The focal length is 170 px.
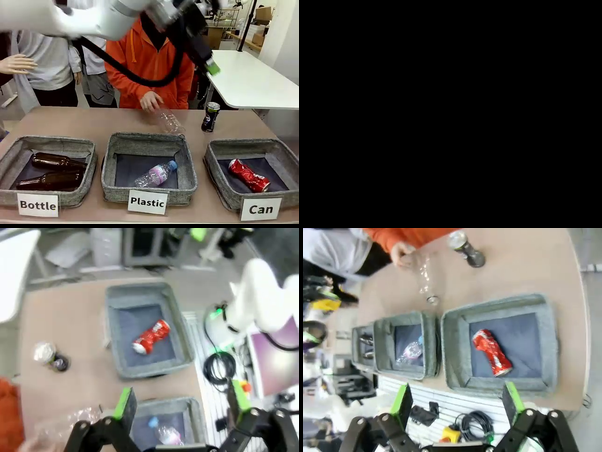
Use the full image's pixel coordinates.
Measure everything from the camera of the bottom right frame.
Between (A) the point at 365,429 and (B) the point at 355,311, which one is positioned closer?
(A) the point at 365,429

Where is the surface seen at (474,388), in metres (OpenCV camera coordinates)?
(0.060, 0.122, 0.444)

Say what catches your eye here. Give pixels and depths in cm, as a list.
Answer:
- red can (492, 352): 42.0 cm
- dark can (466, 247): 39.4 cm

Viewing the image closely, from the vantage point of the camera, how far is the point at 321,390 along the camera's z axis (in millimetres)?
2217

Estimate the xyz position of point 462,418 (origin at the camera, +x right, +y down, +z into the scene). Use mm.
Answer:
(37, 302, 639)

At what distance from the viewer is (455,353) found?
0.497 metres

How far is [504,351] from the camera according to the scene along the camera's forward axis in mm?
441

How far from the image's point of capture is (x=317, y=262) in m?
0.722

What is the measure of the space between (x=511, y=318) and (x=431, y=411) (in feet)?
1.796

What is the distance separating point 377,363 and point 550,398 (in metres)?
0.637

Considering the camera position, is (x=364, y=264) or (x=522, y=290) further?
(x=364, y=264)

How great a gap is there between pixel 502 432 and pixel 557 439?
0.545m

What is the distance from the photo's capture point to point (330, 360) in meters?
1.874

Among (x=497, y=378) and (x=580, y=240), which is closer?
(x=497, y=378)

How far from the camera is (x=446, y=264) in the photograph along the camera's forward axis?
22.17 inches

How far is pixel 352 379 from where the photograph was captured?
208.2cm

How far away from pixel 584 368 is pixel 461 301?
40.6cm

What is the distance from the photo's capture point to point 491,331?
1.516ft
